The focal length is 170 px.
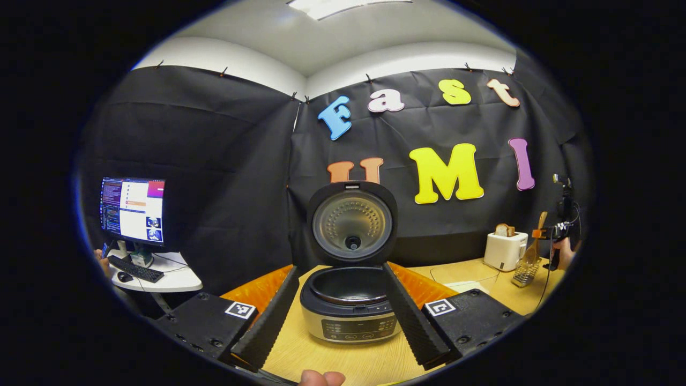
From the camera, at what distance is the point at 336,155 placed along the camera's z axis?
3.107ft

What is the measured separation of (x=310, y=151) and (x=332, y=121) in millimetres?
266

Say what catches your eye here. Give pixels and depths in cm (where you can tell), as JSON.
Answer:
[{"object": "wire chopstick holder", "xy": [526, 272]}, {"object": "rice cooker", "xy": [349, 305], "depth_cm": 20.7}, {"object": "white toaster", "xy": [504, 250]}]

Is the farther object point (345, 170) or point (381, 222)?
point (345, 170)

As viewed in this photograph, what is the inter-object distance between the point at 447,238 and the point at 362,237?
1.555 feet

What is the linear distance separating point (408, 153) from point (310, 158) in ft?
1.876

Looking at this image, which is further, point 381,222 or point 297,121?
point 297,121

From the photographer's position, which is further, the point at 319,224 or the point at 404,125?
the point at 404,125

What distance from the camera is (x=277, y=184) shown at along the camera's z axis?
94.9cm

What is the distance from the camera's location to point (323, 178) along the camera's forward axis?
0.945m

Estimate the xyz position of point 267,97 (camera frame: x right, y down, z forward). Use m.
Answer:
(-0.506, -0.753, 0.901)

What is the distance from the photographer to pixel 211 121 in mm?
607

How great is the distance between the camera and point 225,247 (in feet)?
2.171

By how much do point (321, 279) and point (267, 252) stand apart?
63.0 cm

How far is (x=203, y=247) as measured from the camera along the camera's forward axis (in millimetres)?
578

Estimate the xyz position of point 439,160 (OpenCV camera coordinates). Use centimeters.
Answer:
(43.3, -17.2, 64.9)

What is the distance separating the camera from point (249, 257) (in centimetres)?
74.1

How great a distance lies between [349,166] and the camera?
2.920ft
